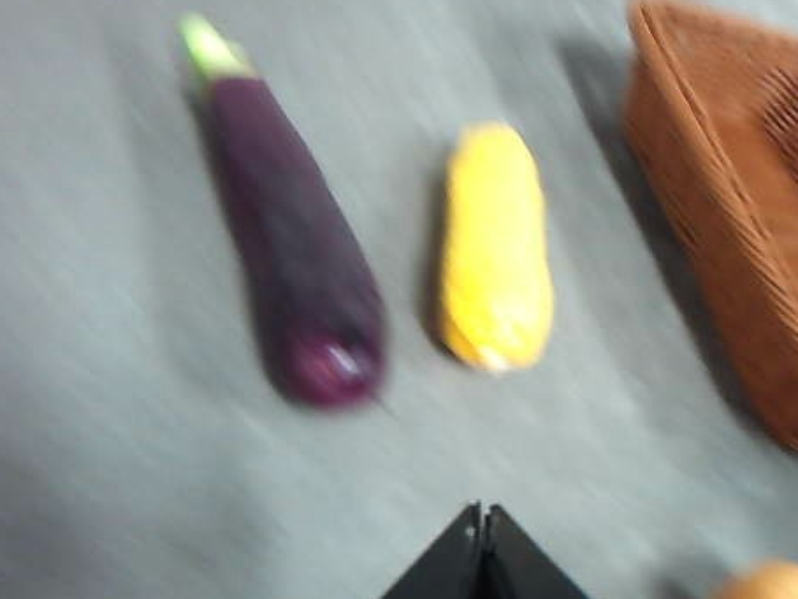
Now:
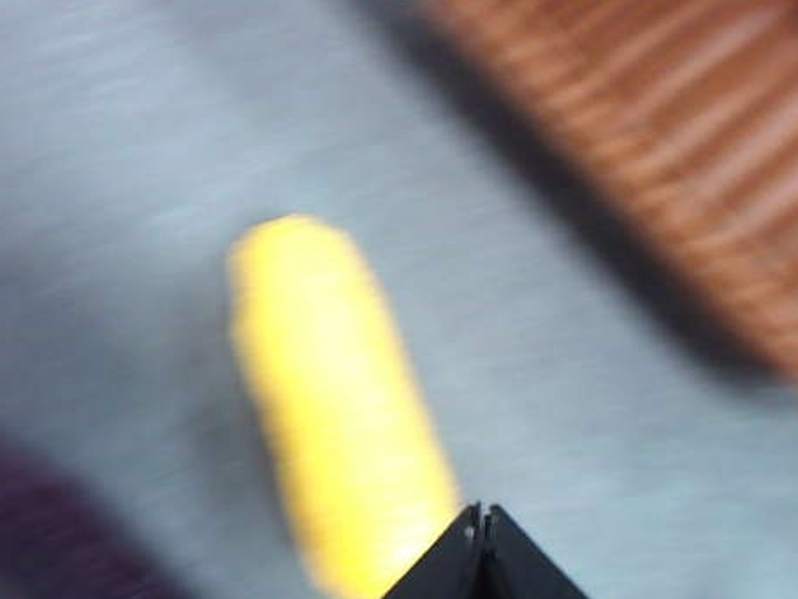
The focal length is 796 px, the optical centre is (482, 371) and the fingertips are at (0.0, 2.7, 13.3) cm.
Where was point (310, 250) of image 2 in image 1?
[509, 146]
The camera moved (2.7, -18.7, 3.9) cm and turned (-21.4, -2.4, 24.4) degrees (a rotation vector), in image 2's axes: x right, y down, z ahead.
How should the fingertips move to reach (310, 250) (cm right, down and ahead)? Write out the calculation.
In image 1: (509, 146)
Lens distortion: small
Without the rotation = (509, 146) rotated by (21.4, 2.4, -24.4) degrees = (364, -218)
Disparity in y = -218 - 250 = -468 px
Pixels from centre = -218 - 371 = -589 px
Depth = (focal length * move down - pixels from centre * move ahead) / disparity = (796 * (-18.7) - (-589) * 3.9) / (-468) = (-14885.2 - (-2297.1)) / (-468) = -12588.1 / (-468) = 26.9 cm
Right of the camera = (x - centre x) * depth / focal length = (310 - 482) * 26.9 / 796 = -5.8 cm
Down from the camera = (y - centre y) * depth / focal length = (250 - 371) * 26.9 / 796 = -4.1 cm
Offset = (right, down, depth) - fingertips = (-5.8, -4.1, 26.9) - (0.0, 2.7, 13.3) = (-5.8, -6.8, 13.6) cm
Between the fingers? no
